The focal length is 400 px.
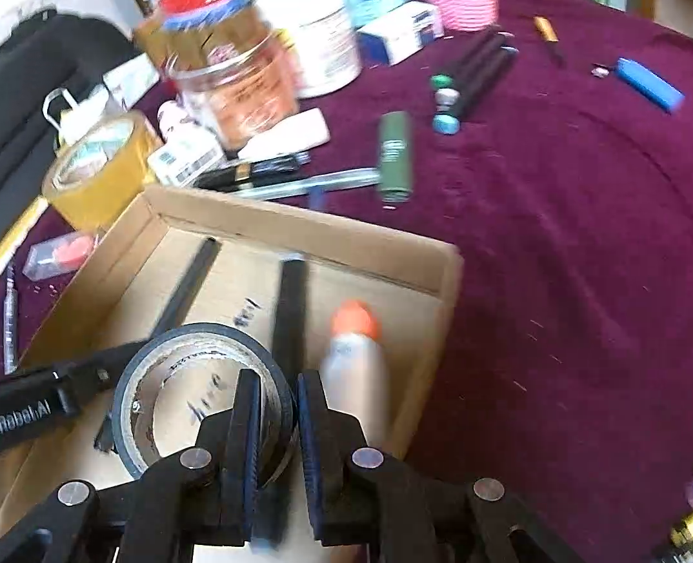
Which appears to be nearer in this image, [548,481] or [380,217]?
[548,481]

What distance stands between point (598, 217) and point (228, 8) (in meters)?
0.263

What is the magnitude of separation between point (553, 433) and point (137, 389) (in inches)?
6.84

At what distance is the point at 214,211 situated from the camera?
217mm

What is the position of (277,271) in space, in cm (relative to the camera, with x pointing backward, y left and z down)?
(-21.6, 3.8, -0.5)

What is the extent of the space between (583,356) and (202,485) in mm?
177

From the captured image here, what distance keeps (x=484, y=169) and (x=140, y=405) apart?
232mm

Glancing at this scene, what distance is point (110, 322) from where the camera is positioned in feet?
0.729

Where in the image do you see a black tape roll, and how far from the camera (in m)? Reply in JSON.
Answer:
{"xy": [177, 354], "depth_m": 0.132}

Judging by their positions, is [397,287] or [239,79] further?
[239,79]

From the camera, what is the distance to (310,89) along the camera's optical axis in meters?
0.303

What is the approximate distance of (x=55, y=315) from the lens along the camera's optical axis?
193 mm

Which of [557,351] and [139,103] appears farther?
[139,103]

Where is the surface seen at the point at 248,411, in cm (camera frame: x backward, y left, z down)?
(-9.6, 2.4, 3.4)

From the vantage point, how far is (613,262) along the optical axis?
191 millimetres

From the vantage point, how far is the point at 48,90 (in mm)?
829

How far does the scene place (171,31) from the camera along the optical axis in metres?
0.204

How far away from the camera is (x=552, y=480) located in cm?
14.2
